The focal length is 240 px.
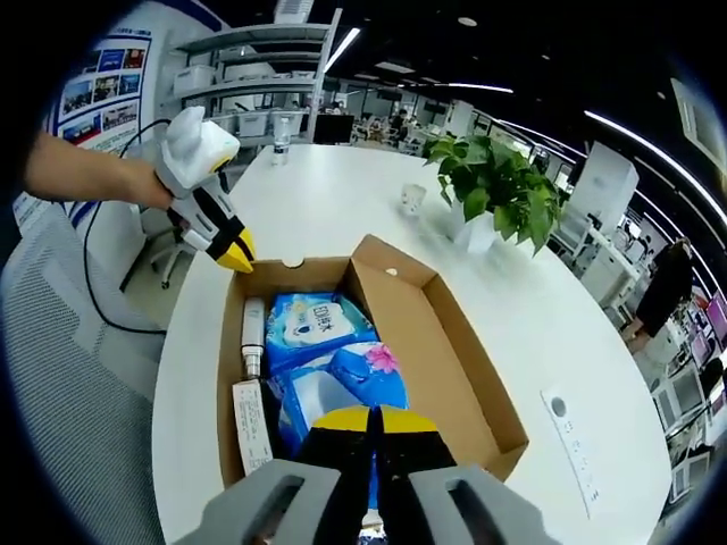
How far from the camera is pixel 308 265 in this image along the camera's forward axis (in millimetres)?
298

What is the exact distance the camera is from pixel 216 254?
0.222 m

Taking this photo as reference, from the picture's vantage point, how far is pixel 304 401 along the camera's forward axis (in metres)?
0.132

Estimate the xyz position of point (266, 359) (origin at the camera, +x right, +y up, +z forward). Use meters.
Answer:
(-0.127, -0.080, 0.257)

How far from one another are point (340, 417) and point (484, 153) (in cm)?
50.1

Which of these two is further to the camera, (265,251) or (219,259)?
(265,251)

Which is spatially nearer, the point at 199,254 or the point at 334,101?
the point at 199,254

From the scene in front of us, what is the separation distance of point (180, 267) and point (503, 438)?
6.228ft

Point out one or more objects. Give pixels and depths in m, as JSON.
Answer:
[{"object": "open brown cardboard box", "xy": [443, 329], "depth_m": 0.349}]

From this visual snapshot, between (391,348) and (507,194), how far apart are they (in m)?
0.430

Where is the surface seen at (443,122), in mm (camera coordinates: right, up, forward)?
(1841, 4472, 4954)

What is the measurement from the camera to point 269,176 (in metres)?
0.736

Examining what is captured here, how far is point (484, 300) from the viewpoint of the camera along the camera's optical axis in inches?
18.04

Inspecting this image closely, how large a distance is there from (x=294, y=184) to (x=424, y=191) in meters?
0.415

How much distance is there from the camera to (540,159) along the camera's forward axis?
413.1 centimetres

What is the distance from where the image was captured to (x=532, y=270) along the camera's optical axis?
61.9cm

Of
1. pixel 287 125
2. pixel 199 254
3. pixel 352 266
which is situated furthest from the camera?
pixel 287 125

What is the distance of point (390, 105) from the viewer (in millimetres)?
4668
